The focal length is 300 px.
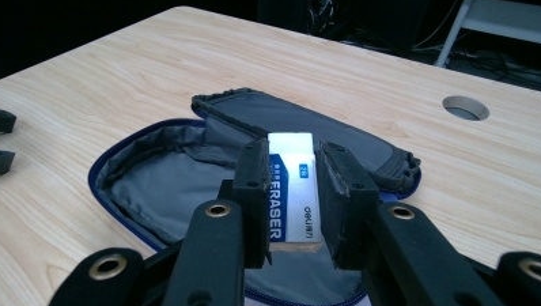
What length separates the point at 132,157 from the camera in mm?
255

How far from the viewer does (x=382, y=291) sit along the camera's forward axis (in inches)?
2.68

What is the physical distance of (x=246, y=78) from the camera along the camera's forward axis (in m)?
0.40

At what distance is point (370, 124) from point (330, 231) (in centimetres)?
26.5

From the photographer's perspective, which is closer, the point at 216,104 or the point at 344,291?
the point at 344,291

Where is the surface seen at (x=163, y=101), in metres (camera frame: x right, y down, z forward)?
(-0.132, -0.064, 0.364)

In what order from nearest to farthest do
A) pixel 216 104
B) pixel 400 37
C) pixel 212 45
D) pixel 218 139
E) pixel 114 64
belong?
pixel 218 139 → pixel 216 104 → pixel 114 64 → pixel 212 45 → pixel 400 37

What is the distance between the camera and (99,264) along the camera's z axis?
0.187 feet

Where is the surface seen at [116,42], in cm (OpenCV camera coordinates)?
(-25.5, -18.2, 48.6)

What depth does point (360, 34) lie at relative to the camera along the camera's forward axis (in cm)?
178.3

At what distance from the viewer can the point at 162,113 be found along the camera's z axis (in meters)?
0.35

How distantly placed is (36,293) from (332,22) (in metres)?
1.84

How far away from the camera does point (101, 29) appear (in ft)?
2.69

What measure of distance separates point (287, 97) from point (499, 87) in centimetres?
27.3

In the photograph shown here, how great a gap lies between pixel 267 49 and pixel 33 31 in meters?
0.61

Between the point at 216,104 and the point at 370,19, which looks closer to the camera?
the point at 216,104

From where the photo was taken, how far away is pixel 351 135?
0.27 meters

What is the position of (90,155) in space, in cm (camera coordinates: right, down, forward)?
(-18.4, 0.3, 29.8)

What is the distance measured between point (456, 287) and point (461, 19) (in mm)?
1816

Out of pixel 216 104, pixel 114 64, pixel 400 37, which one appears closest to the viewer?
pixel 216 104

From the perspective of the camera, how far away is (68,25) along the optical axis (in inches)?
29.38

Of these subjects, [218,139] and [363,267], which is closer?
[363,267]

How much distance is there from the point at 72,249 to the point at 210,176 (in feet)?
0.39
